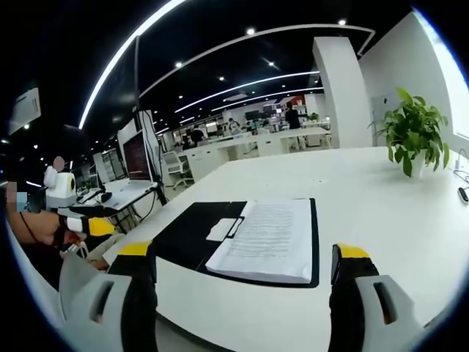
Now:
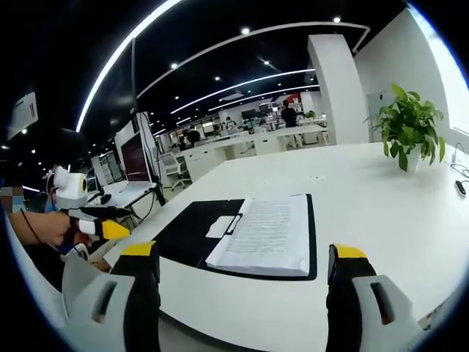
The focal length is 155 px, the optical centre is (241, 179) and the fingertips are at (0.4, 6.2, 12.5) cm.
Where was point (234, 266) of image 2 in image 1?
[235, 271]
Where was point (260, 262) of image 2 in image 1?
[262, 268]
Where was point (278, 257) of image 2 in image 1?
[280, 263]
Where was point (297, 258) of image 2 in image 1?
[299, 265]
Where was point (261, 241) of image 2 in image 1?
[263, 246]
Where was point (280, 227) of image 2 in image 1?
[282, 232]
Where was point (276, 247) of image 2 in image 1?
[278, 253]
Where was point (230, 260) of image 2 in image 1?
[231, 265]
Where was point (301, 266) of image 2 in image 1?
[304, 273]
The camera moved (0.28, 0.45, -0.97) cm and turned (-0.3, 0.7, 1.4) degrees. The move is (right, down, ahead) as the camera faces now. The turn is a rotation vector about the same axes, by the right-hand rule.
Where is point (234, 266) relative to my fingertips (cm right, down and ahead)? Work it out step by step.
Same point in image 1: (235, 271)
Lens distortion: too large to triangulate
Depth ≈ 27.4 cm
Right of the camera ≈ -1.2 cm
Down from the camera ≈ 17.2 cm
From the fingertips = (right, down, depth) - fingertips = (-1.2, 17.2, 27.4) - (0.4, 6.2, 12.5) = (-1.6, 11.0, 14.9) cm
Would closing now pinch that exact spot? no
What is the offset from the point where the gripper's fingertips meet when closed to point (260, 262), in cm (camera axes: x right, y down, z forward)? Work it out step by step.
Same point in image 1: (262, 268)
Lens distortion: too large to triangulate
Depth ≈ 26.8 cm
Right of the camera ≈ 3.8 cm
Down from the camera ≈ 16.1 cm
From the fingertips = (right, down, depth) - fingertips = (3.8, 16.1, 26.8) - (0.4, 6.2, 12.5) = (3.4, 9.9, 14.3) cm
Would closing now pinch that exact spot? no
